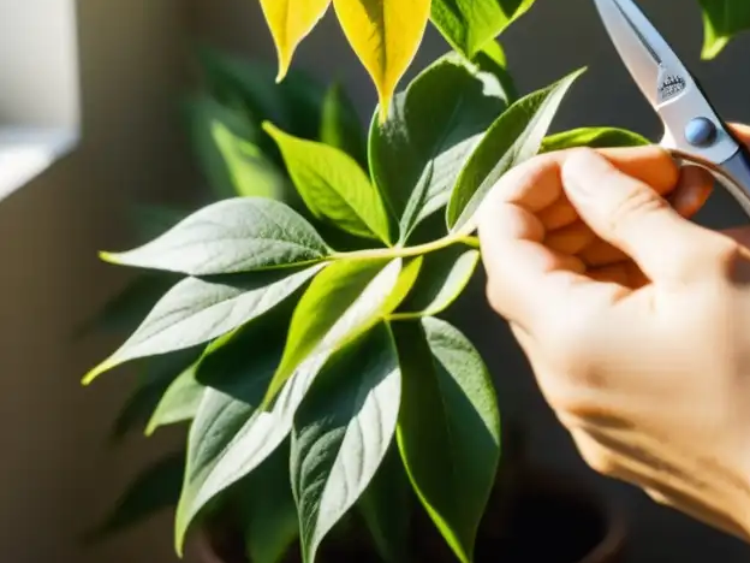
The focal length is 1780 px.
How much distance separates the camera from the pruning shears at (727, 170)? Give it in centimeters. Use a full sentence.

Measured from the camera, the pruning shears at (727, 170) is 56.6 cm away.

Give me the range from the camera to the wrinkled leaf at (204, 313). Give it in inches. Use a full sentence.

The range from the camera to the wrinkled leaf at (204, 313) is 21.8 in.

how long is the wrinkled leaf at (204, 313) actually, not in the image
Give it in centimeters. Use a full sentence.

Tip to tip, the wrinkled leaf at (204, 313) measures about 8.0 cm.

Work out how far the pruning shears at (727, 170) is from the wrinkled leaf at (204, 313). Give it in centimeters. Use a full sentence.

The pruning shears at (727, 170) and the wrinkled leaf at (204, 313) sit about 17.0 cm from each other.

